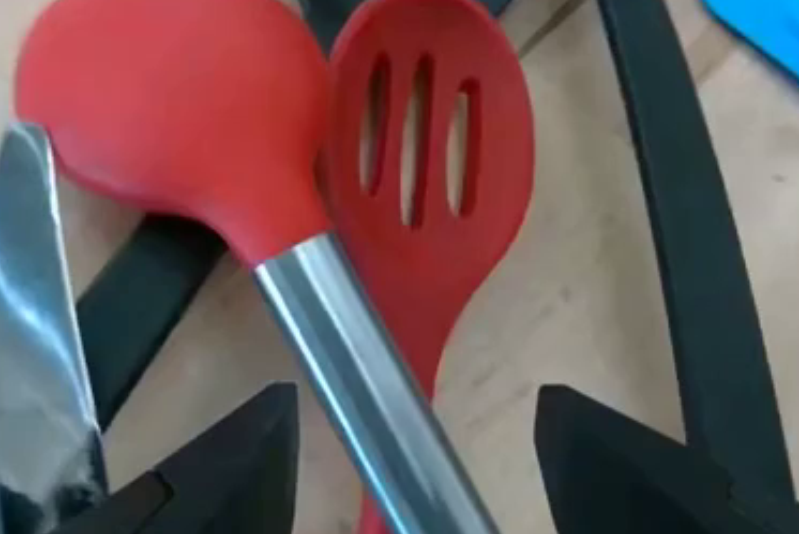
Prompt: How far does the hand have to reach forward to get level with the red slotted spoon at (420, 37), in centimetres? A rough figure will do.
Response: Around 9 cm forward.

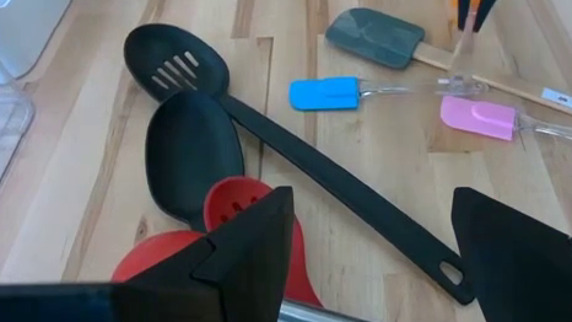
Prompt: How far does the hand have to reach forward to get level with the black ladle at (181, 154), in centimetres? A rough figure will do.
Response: Around 18 cm forward.

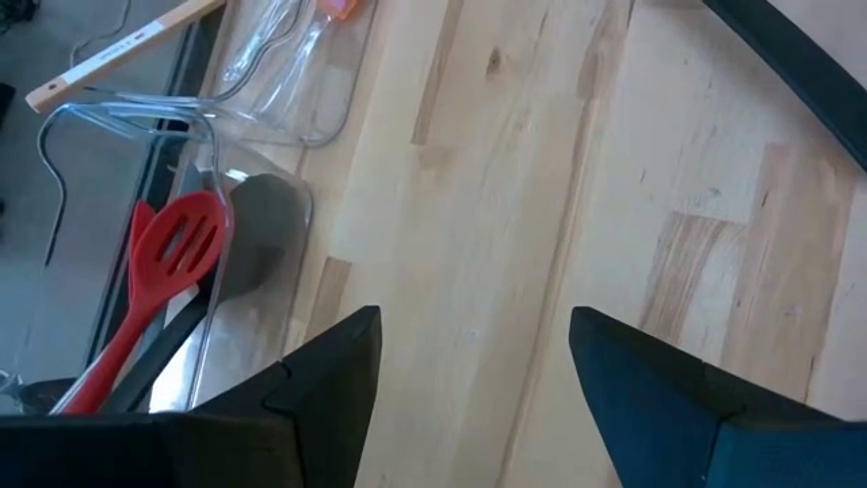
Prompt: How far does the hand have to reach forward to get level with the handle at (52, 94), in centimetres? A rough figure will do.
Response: Around 20 cm forward.

